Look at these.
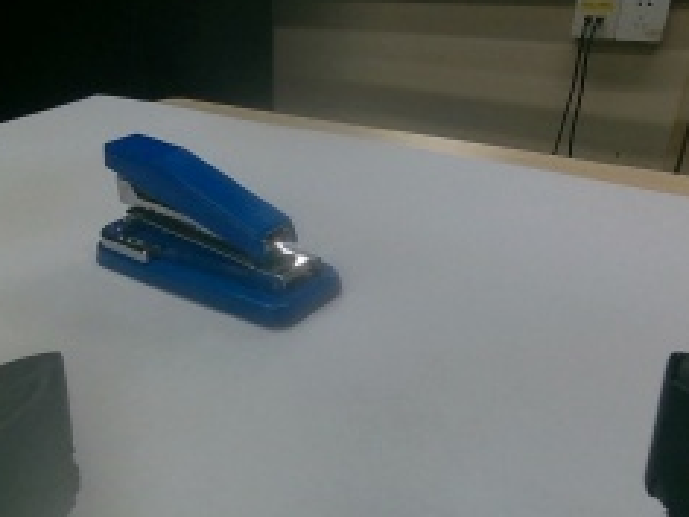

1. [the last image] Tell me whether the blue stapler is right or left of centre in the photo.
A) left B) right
A) left
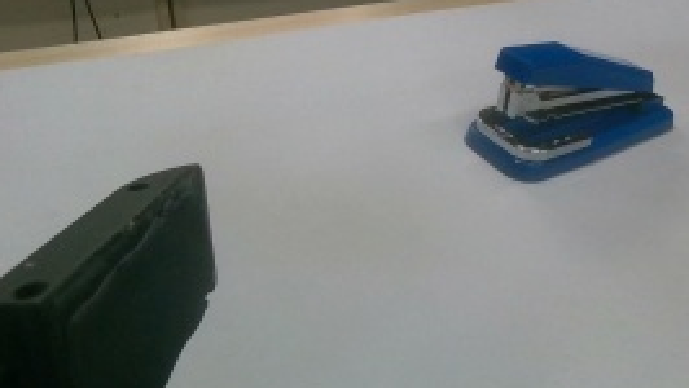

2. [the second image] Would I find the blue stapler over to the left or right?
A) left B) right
B) right
